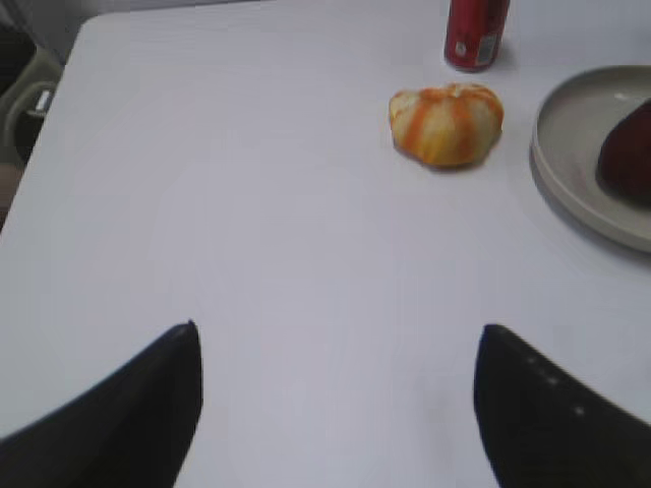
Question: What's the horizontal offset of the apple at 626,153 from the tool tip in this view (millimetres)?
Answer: right: 224

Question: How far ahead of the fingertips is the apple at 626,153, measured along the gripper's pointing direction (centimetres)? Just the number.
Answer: 28.3

